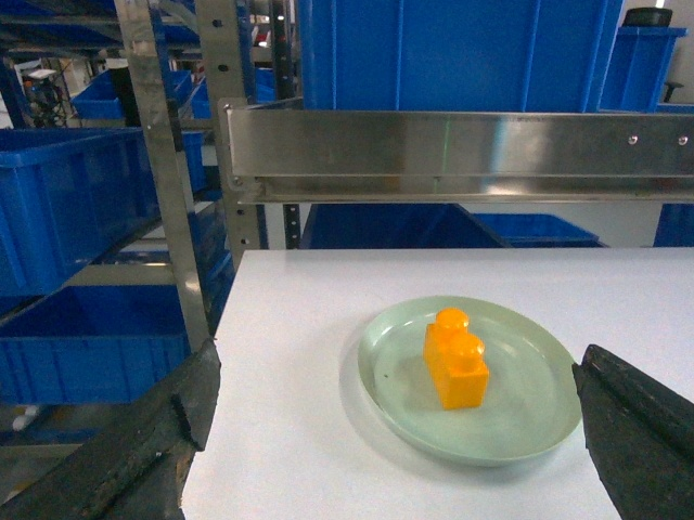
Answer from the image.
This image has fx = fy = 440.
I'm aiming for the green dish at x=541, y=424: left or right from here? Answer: right
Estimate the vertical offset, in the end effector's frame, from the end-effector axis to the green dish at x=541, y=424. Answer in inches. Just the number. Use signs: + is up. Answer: -7.6
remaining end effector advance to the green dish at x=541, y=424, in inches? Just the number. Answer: 5.7
